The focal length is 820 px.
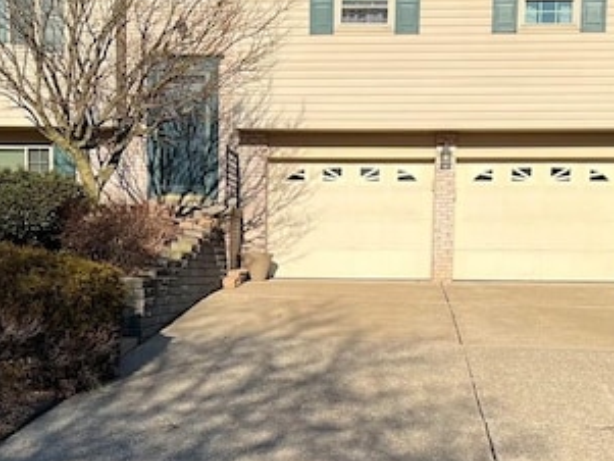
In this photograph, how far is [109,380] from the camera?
6.71 metres

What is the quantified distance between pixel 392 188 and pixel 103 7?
6304 millimetres

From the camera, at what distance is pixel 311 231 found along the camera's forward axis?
1471 cm

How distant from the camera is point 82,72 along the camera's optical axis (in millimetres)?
10139

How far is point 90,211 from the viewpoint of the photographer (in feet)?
31.7

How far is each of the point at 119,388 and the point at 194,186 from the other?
8.71 m

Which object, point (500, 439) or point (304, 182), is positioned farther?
point (304, 182)

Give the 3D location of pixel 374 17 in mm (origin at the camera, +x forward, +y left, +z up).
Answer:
(13944, -1123, 3591)

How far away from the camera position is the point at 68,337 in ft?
20.6

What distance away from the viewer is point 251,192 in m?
14.5

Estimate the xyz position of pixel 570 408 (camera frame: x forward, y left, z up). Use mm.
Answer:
(6423, -2034, -1385)

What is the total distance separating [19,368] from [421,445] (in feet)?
9.77

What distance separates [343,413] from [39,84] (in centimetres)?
632

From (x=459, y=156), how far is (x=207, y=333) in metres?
7.06

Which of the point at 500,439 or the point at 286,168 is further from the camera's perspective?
the point at 286,168

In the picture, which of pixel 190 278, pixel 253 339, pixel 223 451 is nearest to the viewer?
pixel 223 451

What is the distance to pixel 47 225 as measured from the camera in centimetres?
917

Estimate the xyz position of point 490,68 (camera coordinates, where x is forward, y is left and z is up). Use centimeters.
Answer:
(1383, -304, 269)

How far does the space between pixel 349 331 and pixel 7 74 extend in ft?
17.2

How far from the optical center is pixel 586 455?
17.7 feet

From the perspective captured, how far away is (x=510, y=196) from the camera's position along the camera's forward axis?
14.5 metres

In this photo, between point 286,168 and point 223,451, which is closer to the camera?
point 223,451

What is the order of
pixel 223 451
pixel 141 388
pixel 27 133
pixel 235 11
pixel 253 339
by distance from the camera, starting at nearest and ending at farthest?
1. pixel 223 451
2. pixel 141 388
3. pixel 253 339
4. pixel 235 11
5. pixel 27 133
